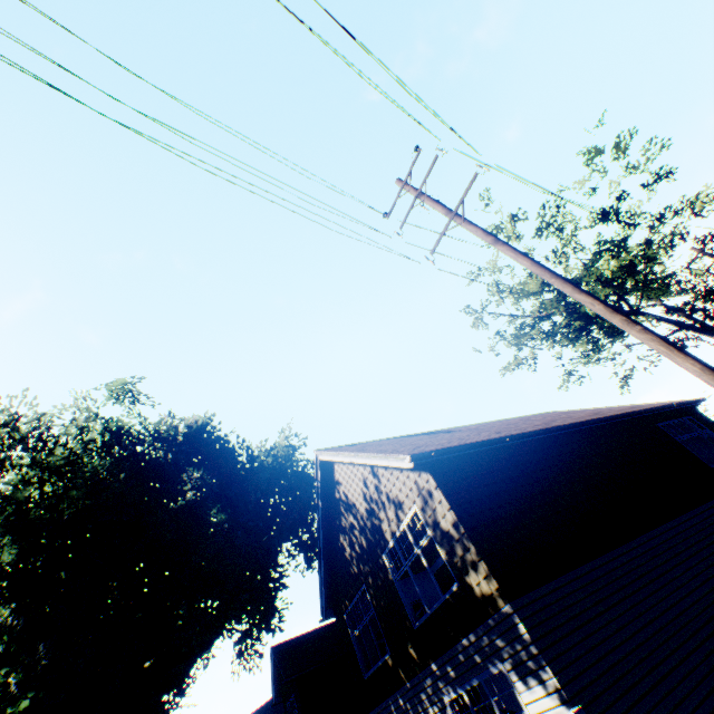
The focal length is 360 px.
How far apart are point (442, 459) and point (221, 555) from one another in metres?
25.1

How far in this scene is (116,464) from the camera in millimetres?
25453

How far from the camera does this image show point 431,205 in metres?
9.34

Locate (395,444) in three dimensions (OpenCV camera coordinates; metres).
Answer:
(1.37, 3.11, 12.66)

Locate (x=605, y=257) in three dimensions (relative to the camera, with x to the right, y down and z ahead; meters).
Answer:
(13.56, -5.45, 19.50)

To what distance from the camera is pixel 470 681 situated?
7941 mm

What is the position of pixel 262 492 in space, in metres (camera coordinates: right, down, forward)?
(-7.96, 11.45, 30.16)

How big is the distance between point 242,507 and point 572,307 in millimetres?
29185

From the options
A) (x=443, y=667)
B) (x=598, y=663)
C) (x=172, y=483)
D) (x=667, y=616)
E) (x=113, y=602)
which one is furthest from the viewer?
(x=172, y=483)

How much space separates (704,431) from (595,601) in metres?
11.9

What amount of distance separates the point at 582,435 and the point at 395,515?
7.00 m

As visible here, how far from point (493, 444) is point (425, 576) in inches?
417

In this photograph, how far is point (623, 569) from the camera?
325 inches

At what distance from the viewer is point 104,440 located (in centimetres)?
2848

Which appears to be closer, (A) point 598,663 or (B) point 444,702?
(A) point 598,663

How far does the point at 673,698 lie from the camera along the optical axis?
6.38 metres

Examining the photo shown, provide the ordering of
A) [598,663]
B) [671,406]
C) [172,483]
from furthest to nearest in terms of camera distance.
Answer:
1. [172,483]
2. [671,406]
3. [598,663]

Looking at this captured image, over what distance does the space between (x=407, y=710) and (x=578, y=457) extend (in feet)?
29.2

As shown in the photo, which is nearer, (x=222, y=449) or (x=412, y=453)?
(x=412, y=453)

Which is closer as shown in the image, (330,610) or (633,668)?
(633,668)

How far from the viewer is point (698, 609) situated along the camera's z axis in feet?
26.1

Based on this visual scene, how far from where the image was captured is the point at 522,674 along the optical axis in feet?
22.1

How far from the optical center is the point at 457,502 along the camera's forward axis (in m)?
8.52
